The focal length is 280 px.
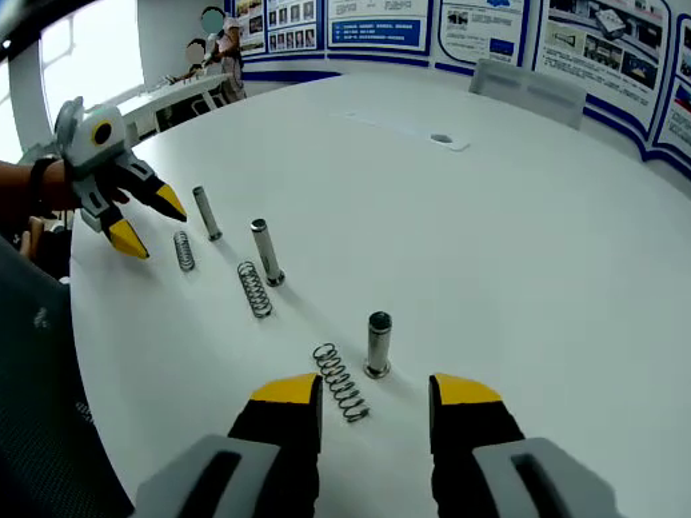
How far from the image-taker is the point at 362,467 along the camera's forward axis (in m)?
0.125

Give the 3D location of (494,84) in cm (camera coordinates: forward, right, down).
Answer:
(75.4, 51.2, -61.8)

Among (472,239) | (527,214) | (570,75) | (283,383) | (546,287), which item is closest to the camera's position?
(283,383)

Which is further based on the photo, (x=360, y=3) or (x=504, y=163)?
(x=360, y=3)

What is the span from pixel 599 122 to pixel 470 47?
3.540 feet

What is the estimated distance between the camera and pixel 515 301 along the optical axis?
197 millimetres

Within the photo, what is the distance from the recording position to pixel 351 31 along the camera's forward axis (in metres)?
1.994

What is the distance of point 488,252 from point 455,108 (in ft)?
1.820

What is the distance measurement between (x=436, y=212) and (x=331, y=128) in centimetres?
30.1

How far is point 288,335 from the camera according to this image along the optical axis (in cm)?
19.1

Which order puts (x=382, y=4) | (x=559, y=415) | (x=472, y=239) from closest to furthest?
(x=559, y=415) < (x=472, y=239) < (x=382, y=4)

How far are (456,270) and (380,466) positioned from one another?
0.166 metres

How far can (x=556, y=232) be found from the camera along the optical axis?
253 millimetres

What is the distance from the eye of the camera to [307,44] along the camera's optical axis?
2403 millimetres

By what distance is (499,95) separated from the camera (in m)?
0.759

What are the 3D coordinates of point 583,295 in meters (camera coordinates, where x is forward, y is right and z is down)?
(0.190, 0.217, 0.038)

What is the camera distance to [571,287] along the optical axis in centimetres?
19.8

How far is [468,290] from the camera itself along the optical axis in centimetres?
20.9

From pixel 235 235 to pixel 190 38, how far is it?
15.280ft

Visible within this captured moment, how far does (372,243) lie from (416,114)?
0.448 m

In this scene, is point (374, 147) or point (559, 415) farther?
point (374, 147)

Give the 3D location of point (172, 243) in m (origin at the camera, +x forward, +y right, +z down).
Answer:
(0.270, -0.192, -0.014)

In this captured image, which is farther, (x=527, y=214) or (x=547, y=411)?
(x=527, y=214)
